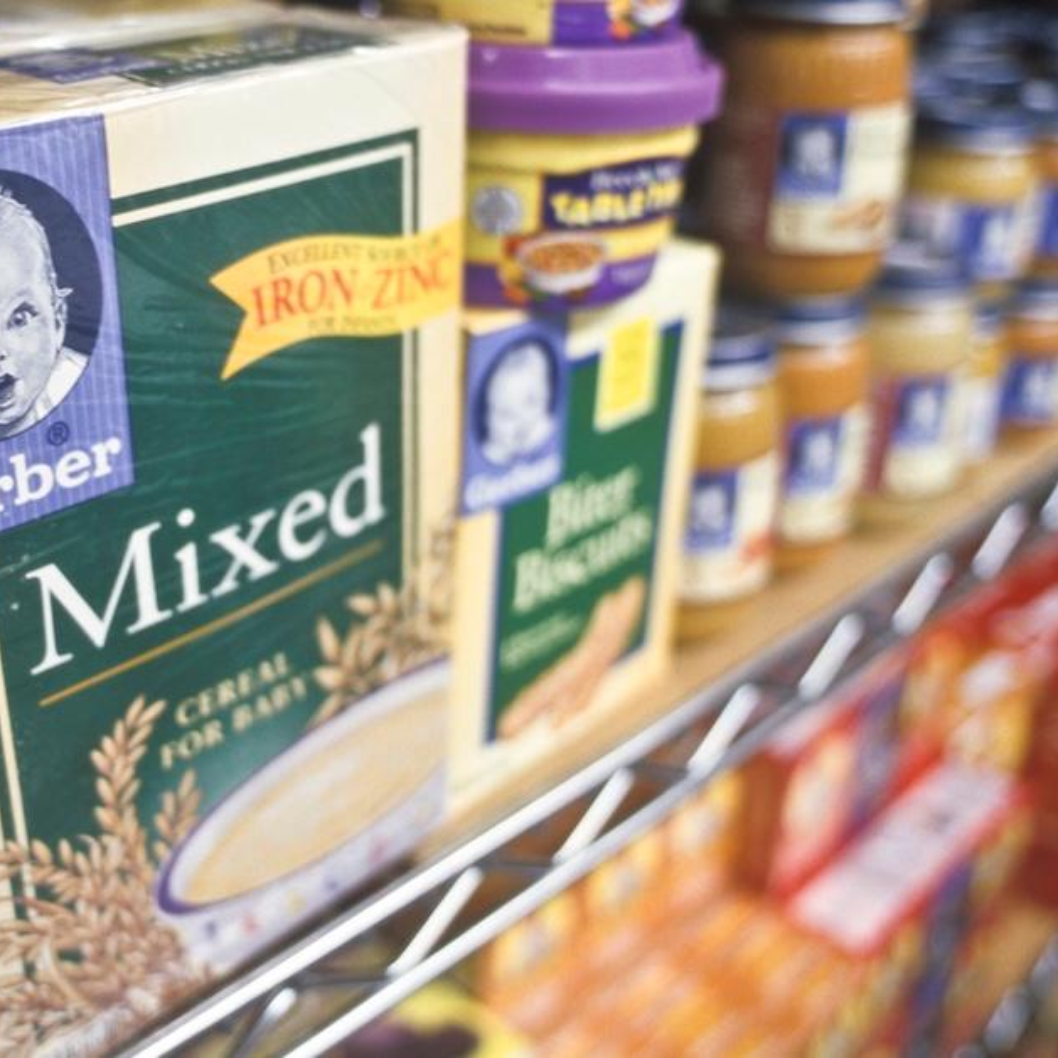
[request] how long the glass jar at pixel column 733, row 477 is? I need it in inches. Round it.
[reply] 4
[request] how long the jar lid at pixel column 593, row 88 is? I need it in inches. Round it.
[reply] 3
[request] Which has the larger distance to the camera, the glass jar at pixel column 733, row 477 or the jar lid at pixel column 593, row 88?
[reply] glass jar
